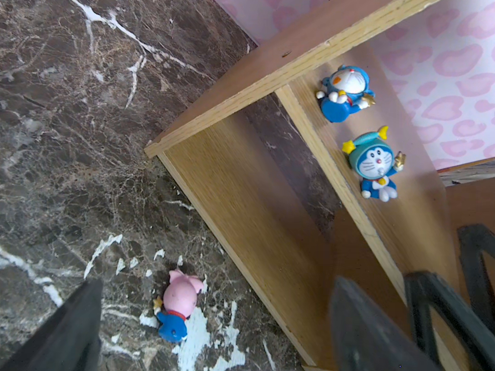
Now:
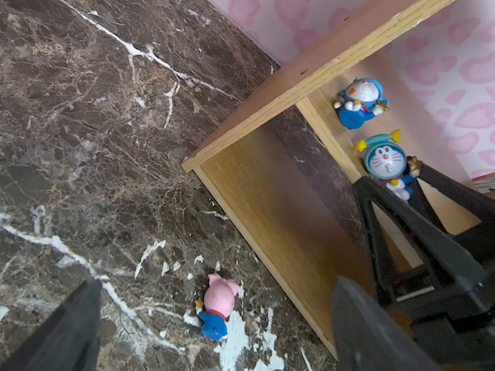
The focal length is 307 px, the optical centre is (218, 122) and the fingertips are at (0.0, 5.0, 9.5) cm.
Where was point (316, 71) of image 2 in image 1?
[301, 55]
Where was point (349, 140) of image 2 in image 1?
[331, 134]
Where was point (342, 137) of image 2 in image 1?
[323, 131]
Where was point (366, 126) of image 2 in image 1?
[351, 120]
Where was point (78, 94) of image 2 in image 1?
[21, 63]
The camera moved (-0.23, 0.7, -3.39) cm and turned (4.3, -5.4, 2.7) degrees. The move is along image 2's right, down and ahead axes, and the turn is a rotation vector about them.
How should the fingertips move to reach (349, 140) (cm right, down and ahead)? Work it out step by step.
Match in image 1: (331, 134)
Lens distortion: small
Corrected for the turn = (331, 134) rotated by (-4.3, 5.4, -2.7) degrees = (367, 152)
Parallax in x = 367 - 349 = 18 px
Pixels from centre = 367 - 218 = 149 px
Depth = (focal length * move right - pixels from centre * move ahead) / parallax = (307 * (-0.23) - 149 * (-3.39)) / 18 = (-70.61 - (-505.11)) / 18 = 434.5 / 18 = 24.1 cm
Right of the camera = (x - centre x) * depth / focal length = (349 - 218) * 24.1 / 307 = 10.3 cm
Down from the camera = (y - centre y) * depth / focal length = (140 - 122) * 24.1 / 307 = 1.4 cm
From the fingertips = (right, down, depth) - fingertips = (10.3, 1.4, 24.1) - (0.0, 5.0, 9.5) = (10.3, -3.6, 14.6) cm
Between the fingers? no
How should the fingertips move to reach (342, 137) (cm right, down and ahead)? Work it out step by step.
Match in image 1: (323, 131)
Lens distortion: small
Corrected for the turn = (323, 131) rotated by (-4.3, 5.4, -2.7) degrees = (358, 149)
Parallax in x = 358 - 342 = 16 px
Pixels from centre = 358 - 218 = 140 px
Depth = (focal length * move right - pixels from centre * move ahead) / parallax = (307 * (-0.23) - 140 * (-3.39)) / 16 = (-70.61 - (-474.6)) / 16 = 403.99 / 16 = 25.2 cm
Right of the camera = (x - centre x) * depth / focal length = (342 - 218) * 25.2 / 307 = 10.2 cm
Down from the camera = (y - centre y) * depth / focal length = (137 - 122) * 25.2 / 307 = 1.2 cm
From the fingertips = (right, down, depth) - fingertips = (10.2, 1.2, 25.2) - (0.0, 5.0, 9.5) = (10.2, -3.8, 15.7) cm
Between the fingers? no
